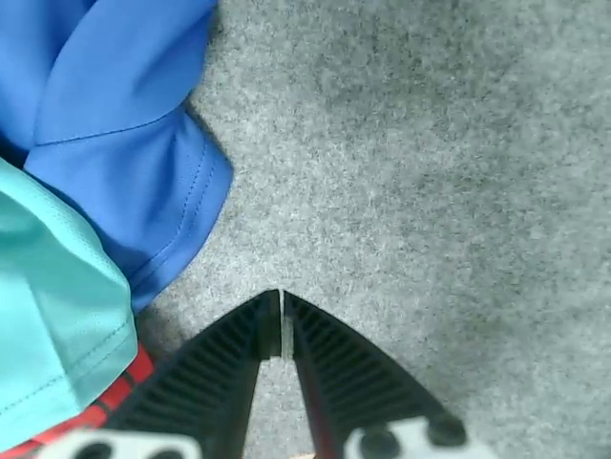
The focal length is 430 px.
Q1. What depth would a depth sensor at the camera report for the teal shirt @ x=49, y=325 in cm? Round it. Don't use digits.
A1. Sixteen centimetres

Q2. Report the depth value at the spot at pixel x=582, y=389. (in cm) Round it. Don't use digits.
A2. Twenty-five centimetres

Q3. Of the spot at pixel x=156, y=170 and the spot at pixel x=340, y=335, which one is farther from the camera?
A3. The spot at pixel x=156, y=170

